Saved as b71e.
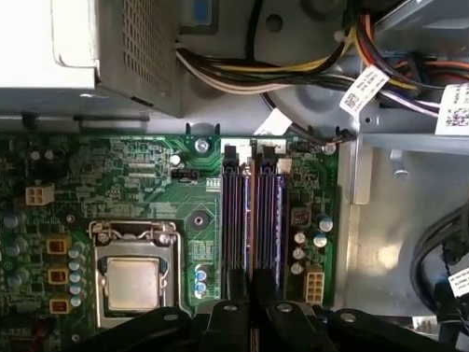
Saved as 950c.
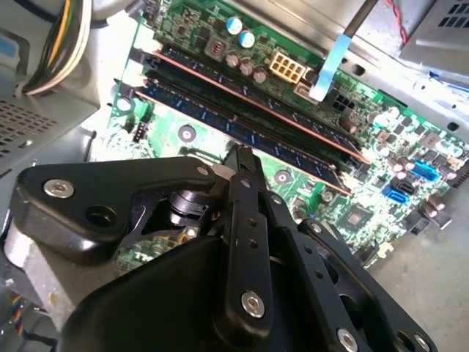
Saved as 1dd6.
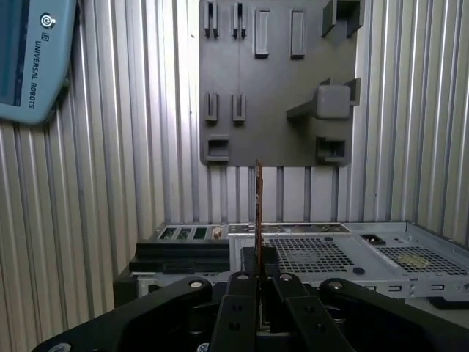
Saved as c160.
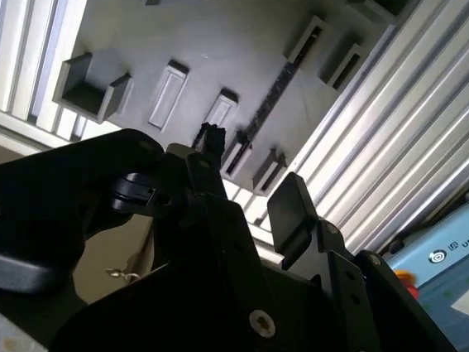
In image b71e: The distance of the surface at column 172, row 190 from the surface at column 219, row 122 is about 2 inches.
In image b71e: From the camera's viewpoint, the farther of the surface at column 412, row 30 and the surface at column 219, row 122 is the surface at column 219, row 122.
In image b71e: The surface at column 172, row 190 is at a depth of 8 inches.
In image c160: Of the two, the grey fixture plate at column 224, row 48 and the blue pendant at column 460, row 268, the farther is the blue pendant.
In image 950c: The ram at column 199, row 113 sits 6 inches from the camera.
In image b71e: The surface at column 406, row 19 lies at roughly 6 inches from the camera.
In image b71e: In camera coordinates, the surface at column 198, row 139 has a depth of 8 inches.
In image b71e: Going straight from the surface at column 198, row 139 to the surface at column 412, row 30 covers 5 inches.
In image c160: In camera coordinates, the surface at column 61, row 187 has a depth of 3 inches.
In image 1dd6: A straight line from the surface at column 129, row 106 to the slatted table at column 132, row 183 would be 4 inches long.
